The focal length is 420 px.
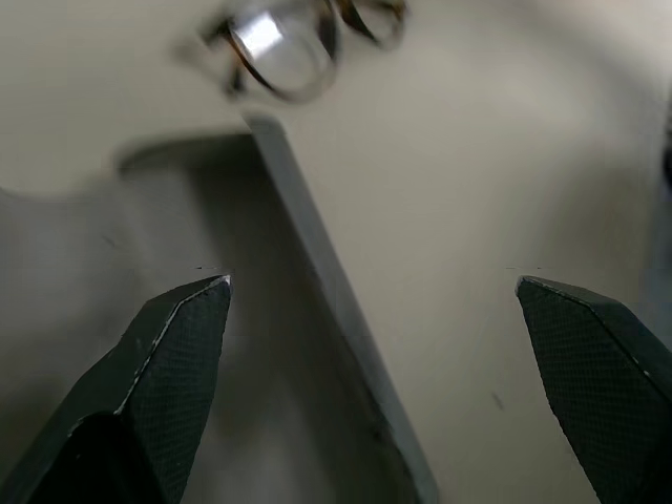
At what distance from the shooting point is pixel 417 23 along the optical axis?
0.231 meters

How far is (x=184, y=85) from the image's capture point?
16.3 cm

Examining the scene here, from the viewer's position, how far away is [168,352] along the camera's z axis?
0.068m

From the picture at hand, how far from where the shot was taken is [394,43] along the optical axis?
21.8 centimetres

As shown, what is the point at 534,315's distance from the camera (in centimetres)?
9.4

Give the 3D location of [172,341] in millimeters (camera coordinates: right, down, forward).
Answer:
(-28, 15, 70)

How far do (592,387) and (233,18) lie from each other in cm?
19.6

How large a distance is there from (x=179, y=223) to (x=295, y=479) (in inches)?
3.32

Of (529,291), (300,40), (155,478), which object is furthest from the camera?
(300,40)

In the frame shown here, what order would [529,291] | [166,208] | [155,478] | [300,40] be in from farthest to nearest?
1. [300,40]
2. [166,208]
3. [529,291]
4. [155,478]

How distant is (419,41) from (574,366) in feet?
0.666

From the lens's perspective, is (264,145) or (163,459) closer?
(163,459)

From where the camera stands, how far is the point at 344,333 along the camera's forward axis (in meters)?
0.129

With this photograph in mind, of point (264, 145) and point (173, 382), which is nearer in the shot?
point (173, 382)

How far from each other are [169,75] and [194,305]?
0.121m

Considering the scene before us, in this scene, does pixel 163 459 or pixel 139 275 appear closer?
pixel 163 459

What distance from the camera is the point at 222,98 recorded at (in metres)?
0.167

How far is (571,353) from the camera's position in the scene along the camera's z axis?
3.09 inches

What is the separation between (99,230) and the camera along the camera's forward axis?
12.8 cm

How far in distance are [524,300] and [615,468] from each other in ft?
0.135

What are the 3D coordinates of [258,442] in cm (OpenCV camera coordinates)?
(-2.0, 4.9, 10.6)

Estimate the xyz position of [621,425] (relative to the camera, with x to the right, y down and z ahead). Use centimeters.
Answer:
(4.5, 2.7, 6.4)
